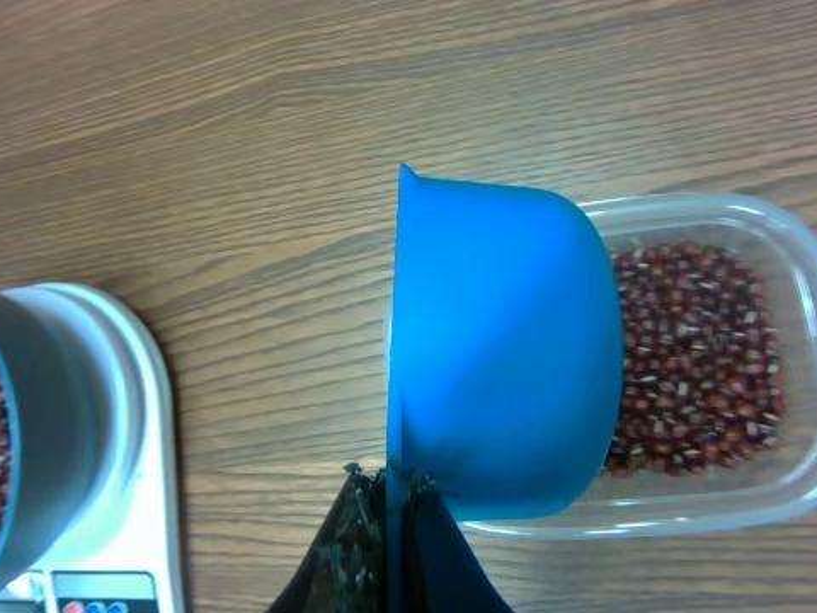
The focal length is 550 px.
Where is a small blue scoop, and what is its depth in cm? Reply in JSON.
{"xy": [504, 329], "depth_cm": 9.8}
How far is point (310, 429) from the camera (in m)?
0.298
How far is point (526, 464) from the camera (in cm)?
10.0
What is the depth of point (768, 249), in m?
0.195
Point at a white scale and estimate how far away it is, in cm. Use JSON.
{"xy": [108, 571], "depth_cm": 30.0}
